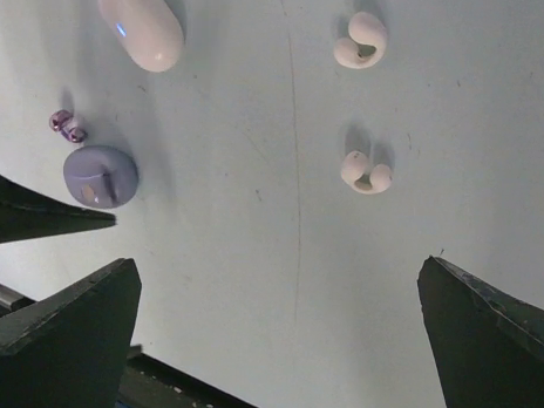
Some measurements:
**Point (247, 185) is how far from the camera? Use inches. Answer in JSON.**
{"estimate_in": 12.8}

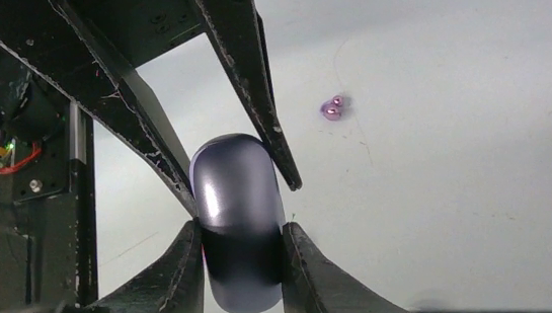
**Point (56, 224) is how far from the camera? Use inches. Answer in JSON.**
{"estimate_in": 18.8}

